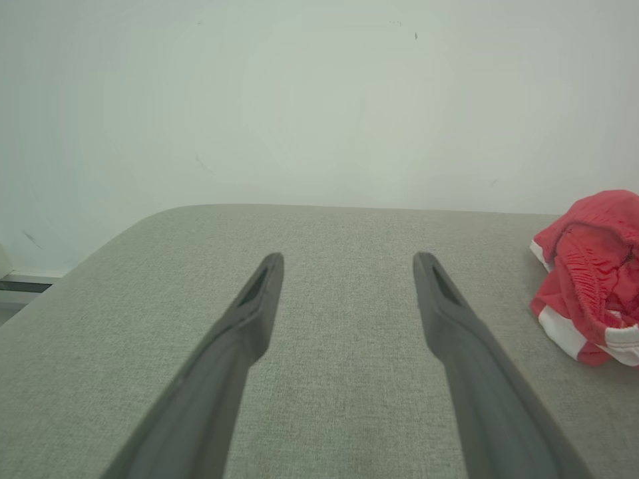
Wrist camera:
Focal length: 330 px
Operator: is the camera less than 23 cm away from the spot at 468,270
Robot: nope
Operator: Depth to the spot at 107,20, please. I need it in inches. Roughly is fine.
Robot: 23 in
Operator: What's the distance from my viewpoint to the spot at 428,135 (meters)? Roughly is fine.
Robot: 0.60 m
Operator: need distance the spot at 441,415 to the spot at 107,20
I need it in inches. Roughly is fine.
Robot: 30 in
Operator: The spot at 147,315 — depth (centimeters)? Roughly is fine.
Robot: 29 cm
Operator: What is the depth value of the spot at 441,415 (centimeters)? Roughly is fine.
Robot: 20 cm
